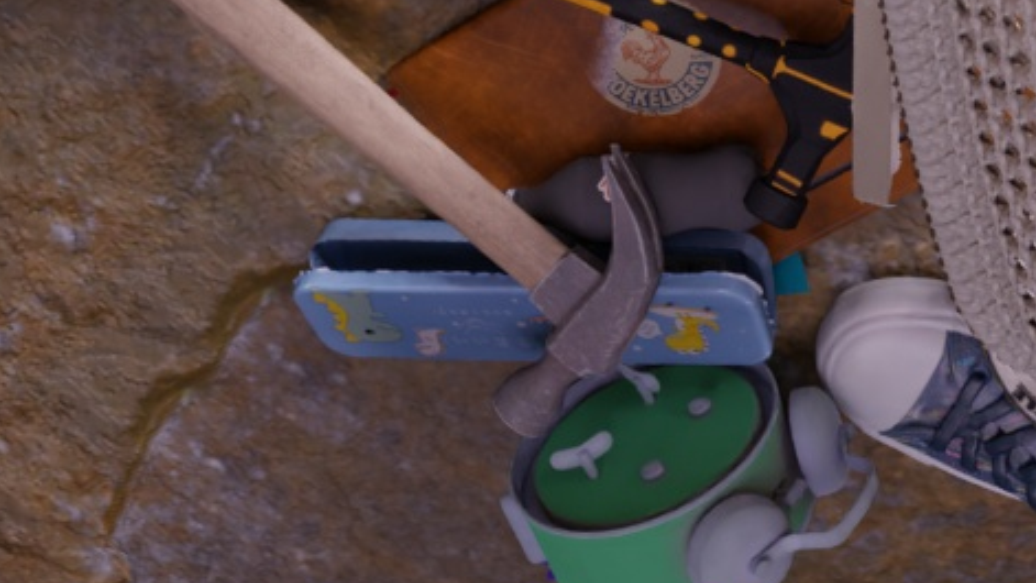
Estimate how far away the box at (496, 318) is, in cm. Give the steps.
Edges: (294, 285), (775, 300)
Physical size ≈ 20.6 cm
Size in pixels = sqrt((775 - 294)^2 + (300 - 285)^2) = 481 px
Focal length ≈ 2020 px
Distance = focal length * physical size / size in pixels = 2020 * 20.6 / 481 = 86.5 cm
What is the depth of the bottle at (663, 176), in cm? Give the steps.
Edges: (514, 195), (758, 174)
Physical size ≈ 10.1 cm
Size in pixels = sqrt((758 - 514)^2 + (195 - 174)^2) = 245 px
Distance = focal length * physical size / size in pixels = 2020 * 10.1 / 245 = 83.3 cm
